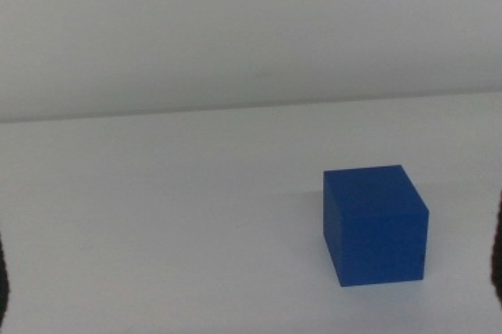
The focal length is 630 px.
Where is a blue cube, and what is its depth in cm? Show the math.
Location: (376, 223)
Edges: (371, 168), (380, 283)
Apparent size = sqrt((380 - 371)^2 + (283 - 168)^2) = 115 px
Real size: about 6.8 cm
Distance from the camera = focal length * real size / apparent size = 630 * 6.8 / 115 = 37.3 cm
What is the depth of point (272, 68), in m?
0.630
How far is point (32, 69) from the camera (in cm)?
61.8
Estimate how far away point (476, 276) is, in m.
0.379
